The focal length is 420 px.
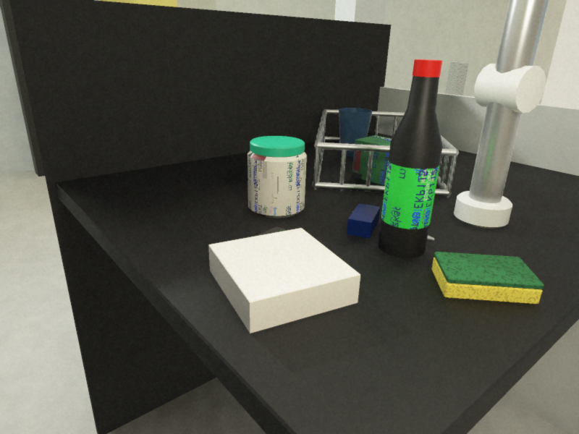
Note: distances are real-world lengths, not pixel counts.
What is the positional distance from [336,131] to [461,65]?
151.1cm

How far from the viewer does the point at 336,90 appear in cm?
113.1

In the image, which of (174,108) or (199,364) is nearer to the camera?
(174,108)

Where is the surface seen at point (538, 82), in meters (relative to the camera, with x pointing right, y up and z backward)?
(0.327, 0.177, -0.550)

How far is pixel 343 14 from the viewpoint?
1608 millimetres

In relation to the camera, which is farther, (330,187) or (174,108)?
(174,108)

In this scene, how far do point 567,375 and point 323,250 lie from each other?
90.4 centimetres

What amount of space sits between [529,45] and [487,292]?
1.081 ft

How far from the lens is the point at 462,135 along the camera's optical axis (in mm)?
1077

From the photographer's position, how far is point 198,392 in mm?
1128

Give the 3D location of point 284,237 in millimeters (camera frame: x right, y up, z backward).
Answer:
(-6, -24, -488)

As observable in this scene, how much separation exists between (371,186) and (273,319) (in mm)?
425

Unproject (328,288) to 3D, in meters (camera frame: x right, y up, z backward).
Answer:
(0.037, -0.068, -0.401)

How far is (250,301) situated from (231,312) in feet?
0.17

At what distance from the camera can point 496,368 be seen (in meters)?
0.34

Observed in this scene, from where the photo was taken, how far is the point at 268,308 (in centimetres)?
37.6

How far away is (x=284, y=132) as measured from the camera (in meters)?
1.06

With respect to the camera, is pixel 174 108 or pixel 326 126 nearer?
pixel 174 108

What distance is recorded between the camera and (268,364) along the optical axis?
0.34m

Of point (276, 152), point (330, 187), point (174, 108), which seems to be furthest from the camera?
point (174, 108)

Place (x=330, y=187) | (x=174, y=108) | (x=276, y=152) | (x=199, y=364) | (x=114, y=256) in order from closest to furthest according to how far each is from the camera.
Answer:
(x=114, y=256) → (x=276, y=152) → (x=330, y=187) → (x=174, y=108) → (x=199, y=364)

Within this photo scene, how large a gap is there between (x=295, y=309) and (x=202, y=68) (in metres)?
0.65

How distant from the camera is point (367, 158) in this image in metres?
0.80
